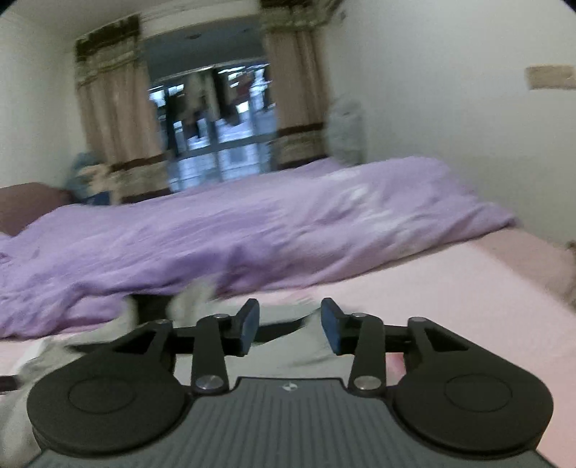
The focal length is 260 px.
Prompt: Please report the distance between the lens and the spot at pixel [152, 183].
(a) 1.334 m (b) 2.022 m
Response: (b)

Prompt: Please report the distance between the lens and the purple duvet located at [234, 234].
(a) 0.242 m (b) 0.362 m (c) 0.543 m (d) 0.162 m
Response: (c)

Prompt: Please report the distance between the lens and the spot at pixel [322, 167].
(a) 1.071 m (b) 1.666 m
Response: (b)

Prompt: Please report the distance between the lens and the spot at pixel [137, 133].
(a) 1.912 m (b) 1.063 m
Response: (a)

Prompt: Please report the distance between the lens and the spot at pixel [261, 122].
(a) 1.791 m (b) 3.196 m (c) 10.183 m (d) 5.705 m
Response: (b)

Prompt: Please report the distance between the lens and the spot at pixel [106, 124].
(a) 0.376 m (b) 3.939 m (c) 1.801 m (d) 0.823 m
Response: (c)

